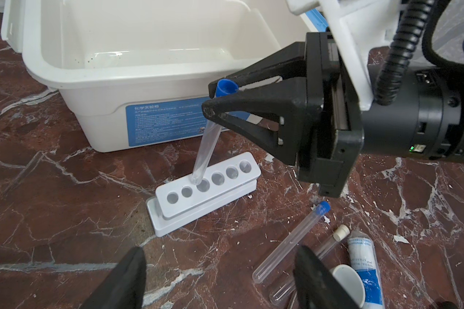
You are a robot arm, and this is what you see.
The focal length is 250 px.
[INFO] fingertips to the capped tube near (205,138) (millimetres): 145
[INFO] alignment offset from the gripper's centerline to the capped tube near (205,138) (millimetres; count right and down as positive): [-12, 31]
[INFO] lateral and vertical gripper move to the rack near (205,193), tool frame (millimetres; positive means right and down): [-16, 125]
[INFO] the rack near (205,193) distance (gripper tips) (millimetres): 215
